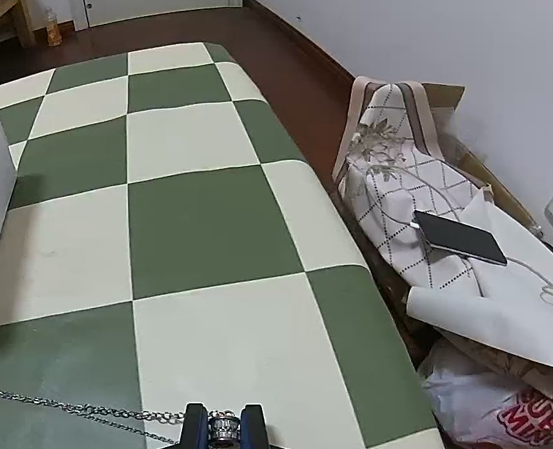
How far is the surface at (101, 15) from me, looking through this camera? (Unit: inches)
73.1

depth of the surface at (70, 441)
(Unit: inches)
4.4

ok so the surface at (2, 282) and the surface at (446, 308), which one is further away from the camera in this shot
surface at (446, 308)

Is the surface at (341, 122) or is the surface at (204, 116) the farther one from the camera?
surface at (341, 122)

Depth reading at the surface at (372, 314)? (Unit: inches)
6.4

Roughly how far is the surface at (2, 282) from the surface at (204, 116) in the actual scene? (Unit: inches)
6.6

